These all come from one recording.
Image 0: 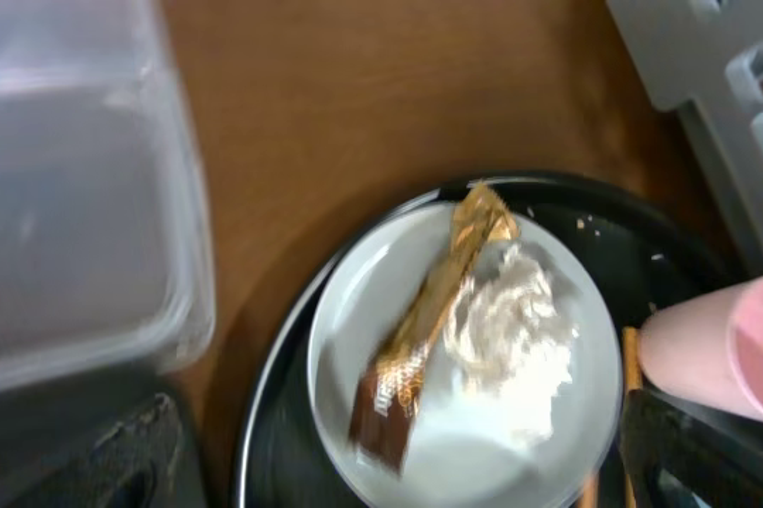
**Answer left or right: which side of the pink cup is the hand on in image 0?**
Left

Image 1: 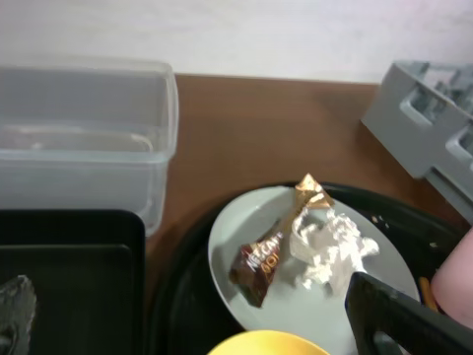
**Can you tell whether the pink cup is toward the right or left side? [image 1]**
Right

